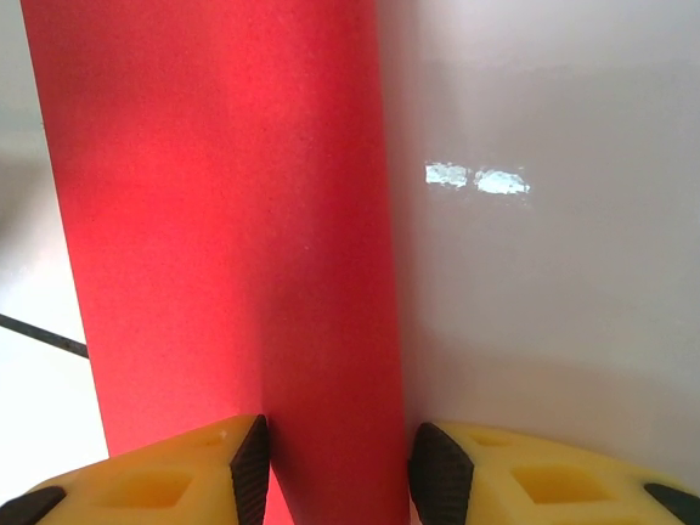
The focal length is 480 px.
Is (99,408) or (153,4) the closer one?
(153,4)

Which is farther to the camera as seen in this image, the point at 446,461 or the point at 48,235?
the point at 48,235

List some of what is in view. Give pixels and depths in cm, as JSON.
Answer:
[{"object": "paper", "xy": [196, 182], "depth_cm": 8.8}]

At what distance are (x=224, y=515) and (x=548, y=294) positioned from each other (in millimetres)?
57

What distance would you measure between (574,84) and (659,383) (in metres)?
0.044

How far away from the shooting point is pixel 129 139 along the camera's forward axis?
3.69 inches

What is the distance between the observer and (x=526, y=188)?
7.1 centimetres

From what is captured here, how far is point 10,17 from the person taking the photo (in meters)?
0.107

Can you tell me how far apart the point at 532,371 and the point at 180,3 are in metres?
0.085

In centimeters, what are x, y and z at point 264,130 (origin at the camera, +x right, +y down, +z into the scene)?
(-1.3, -2.0, 7.3)

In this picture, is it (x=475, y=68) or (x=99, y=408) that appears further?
(x=99, y=408)

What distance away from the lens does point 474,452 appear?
0.072 m

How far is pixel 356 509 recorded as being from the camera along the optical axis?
3.25 inches

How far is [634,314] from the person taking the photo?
0.069 metres

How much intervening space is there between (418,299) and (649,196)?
3.7 centimetres

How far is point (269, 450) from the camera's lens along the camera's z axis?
0.311 feet

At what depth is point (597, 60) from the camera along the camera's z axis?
0.064 metres

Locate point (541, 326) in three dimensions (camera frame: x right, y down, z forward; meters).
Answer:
(0.030, 0.010, 0.075)
